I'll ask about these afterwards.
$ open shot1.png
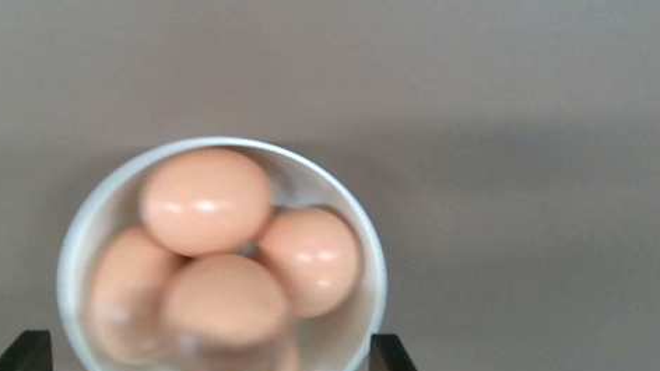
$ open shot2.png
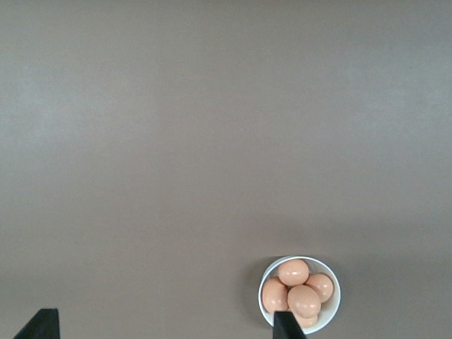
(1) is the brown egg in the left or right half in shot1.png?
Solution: left
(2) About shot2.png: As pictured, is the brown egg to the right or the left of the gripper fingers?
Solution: right
